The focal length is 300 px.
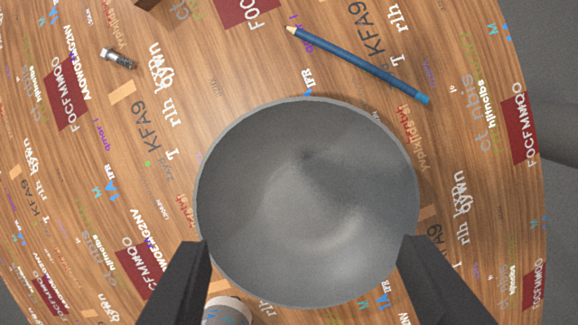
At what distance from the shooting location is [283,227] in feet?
0.848

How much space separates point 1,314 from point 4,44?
2560 millimetres

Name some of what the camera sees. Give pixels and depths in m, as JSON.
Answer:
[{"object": "bolt", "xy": [116, 58], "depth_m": 0.230}, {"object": "pen", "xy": [358, 63], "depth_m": 0.224}, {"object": "bowl", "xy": [305, 202], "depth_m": 0.253}]

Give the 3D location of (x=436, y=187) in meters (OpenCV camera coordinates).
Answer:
(0.133, 0.022, 0.248)

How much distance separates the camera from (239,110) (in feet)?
0.801

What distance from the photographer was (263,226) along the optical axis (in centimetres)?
25.9

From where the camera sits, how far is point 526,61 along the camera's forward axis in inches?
33.81

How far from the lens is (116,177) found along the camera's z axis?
0.263 metres

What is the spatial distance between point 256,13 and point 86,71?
178 mm

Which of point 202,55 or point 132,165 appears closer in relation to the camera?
point 202,55

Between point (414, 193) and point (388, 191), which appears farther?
point (388, 191)

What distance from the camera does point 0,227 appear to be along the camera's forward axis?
0.294m

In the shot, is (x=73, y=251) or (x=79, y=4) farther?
(x=73, y=251)

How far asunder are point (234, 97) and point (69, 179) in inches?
8.17

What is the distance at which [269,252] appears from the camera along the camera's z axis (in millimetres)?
257

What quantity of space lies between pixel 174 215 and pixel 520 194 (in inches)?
13.65

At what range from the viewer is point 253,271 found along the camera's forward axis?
246mm

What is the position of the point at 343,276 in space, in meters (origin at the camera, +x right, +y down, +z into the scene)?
(0.047, 0.099, 0.244)
